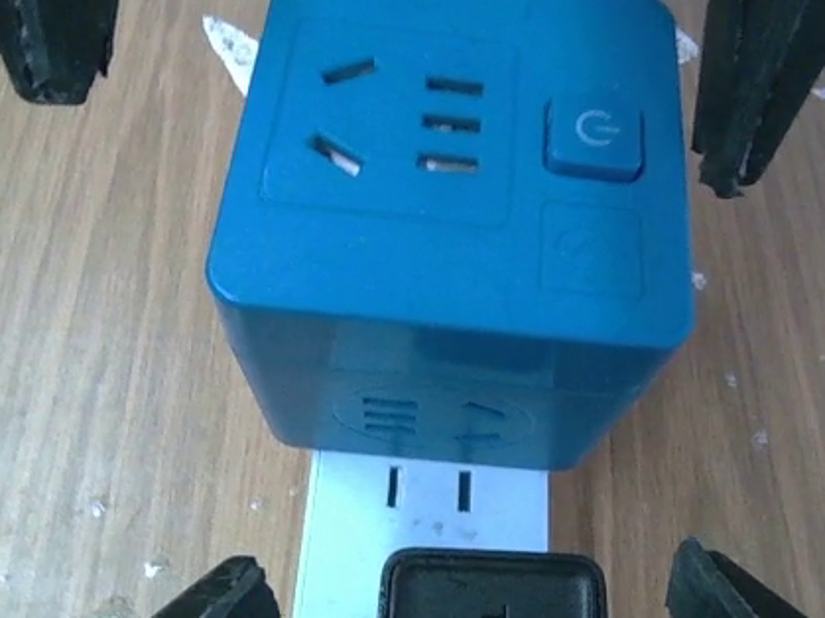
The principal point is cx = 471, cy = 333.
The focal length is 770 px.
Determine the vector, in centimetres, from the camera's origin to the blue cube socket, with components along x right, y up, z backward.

(-0.3, 0.8, -9.2)

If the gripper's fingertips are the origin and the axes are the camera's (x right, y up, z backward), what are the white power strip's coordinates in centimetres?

(-1.8, 0.2, -4.1)

